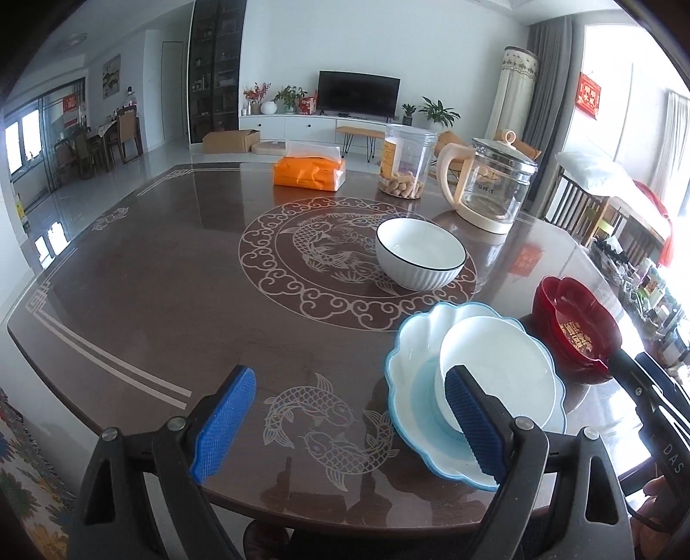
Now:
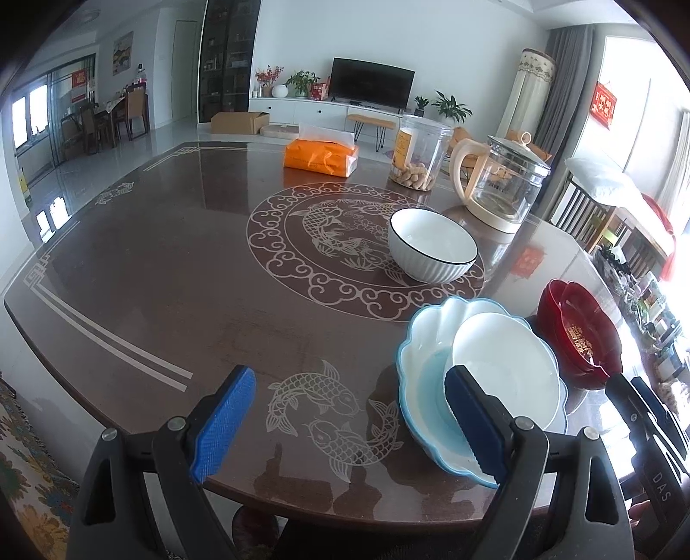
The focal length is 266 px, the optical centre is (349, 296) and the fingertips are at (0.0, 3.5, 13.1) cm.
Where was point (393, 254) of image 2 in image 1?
[381, 265]
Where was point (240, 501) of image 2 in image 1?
[249, 514]
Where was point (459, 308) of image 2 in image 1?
[449, 314]
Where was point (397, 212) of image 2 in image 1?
[384, 223]
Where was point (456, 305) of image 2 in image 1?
[445, 311]
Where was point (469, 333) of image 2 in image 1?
[459, 338]
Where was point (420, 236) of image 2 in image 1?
[407, 245]
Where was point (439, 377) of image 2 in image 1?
[432, 383]
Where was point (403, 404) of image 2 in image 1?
[392, 412]
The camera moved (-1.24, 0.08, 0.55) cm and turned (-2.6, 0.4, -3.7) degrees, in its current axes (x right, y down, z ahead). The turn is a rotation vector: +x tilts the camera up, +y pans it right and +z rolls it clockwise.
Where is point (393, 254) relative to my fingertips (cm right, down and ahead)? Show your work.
Match in image 1: (381, 265)
Lens distortion: too large to triangulate
Depth by eye: about 30.2 cm
Right of the camera: about 5.2 cm
Down from the camera: about -4.9 cm
From the fingertips = (right, down, depth) - fingertips = (5.2, -4.9, 30.2) - (0.0, 3.5, 13.1) = (5.2, -8.4, 17.1) cm
If I closed now, would that point be between the fingertips? no
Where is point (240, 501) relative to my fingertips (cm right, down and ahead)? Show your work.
Match in image 1: (249, 514)
Lens distortion: too large to triangulate
Depth by eye: about 14.3 cm
Right of the camera: about -8.1 cm
Down from the camera: about 15.4 cm
From the fingertips = (right, down, depth) - fingertips = (-8.1, 15.4, 14.3) - (0.0, 3.5, 13.1) = (-8.1, 11.9, 1.2) cm
If I closed now, would that point be between the fingertips? no
